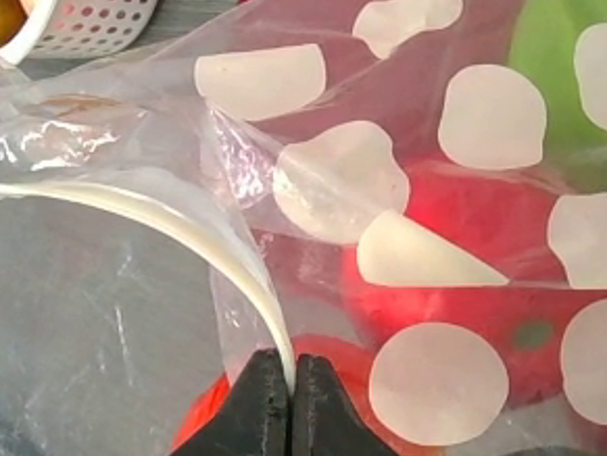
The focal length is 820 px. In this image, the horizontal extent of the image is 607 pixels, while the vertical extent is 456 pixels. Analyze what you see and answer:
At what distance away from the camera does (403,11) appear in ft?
0.678

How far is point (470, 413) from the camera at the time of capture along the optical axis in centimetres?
16.2

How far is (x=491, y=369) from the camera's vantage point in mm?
166

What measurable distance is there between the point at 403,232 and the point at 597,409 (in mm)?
59

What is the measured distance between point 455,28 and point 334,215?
6.7 centimetres

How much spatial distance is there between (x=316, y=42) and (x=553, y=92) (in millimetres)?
59

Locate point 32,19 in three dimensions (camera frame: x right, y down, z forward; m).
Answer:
(-0.144, -0.110, 0.441)

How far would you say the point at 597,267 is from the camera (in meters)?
0.184

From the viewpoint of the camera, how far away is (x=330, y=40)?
200 millimetres

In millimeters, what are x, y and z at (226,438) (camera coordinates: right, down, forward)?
(-9, 26, 98)

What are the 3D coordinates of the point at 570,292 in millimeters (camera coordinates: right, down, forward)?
(59, 14, 179)

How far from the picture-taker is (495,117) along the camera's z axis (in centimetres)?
19.2

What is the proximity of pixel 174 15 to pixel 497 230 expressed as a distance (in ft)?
1.196

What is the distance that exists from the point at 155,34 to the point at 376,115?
0.352m

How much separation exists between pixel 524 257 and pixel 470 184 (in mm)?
20

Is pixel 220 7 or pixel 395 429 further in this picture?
pixel 220 7

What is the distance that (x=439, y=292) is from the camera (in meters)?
0.168

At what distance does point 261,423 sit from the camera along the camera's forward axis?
103 mm

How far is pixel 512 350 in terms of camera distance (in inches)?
6.69
